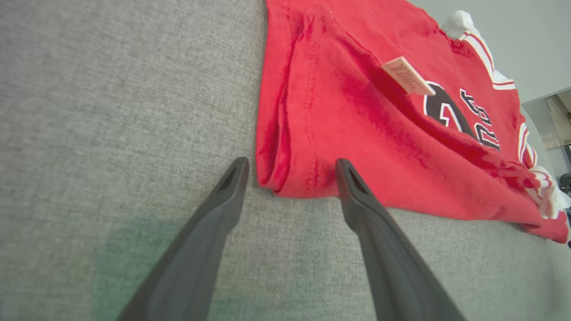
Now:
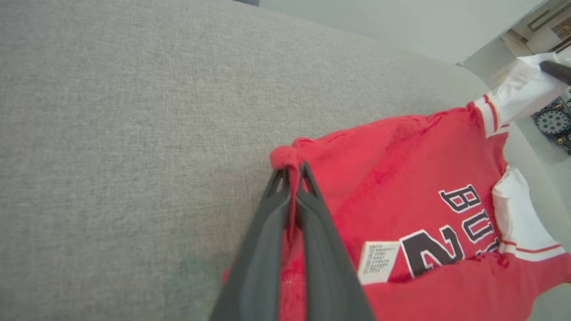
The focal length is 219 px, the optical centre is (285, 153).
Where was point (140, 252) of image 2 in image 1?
[206, 91]
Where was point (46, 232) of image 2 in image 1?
[115, 24]
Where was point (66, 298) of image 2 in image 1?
[114, 97]
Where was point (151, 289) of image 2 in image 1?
[206, 131]
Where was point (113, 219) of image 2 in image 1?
[188, 47]
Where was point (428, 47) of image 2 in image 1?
hidden
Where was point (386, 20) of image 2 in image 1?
hidden
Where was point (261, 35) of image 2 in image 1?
out of view
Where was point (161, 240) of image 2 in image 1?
[230, 91]
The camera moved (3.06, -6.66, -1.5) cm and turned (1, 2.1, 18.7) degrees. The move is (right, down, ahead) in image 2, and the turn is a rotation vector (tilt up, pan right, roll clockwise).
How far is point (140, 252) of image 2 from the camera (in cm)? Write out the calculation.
In image 1: (206, 91)
Lens distortion: small
Without the rotation = (206, 91) rotated by (-1, -2.1, -18.7) degrees = (182, 124)
Shift in y = 124 - 252 = -128 px
Pixels from centre = 124 - 153 = -29 px
Depth = (focal length · move down - pixels from centre · move ahead) / shift = (219 · (-6.66) - (-29) · (-1.5)) / (-128) = (-1458.54 - 43.5) / (-128) = -1502.04 / (-128) = 11.7 cm
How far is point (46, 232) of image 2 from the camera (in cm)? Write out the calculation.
In image 1: (115, 24)
Lens distortion: too large to triangulate
Depth ≈ 10.2 cm
